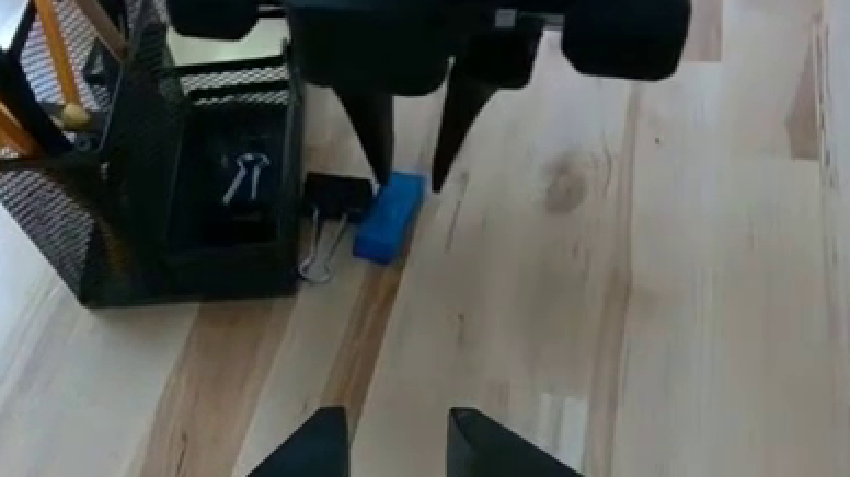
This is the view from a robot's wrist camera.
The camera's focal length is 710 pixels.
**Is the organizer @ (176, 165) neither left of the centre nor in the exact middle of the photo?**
No.

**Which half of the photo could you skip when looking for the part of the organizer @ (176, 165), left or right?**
Right.

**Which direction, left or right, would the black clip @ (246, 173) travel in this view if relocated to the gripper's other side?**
Right.

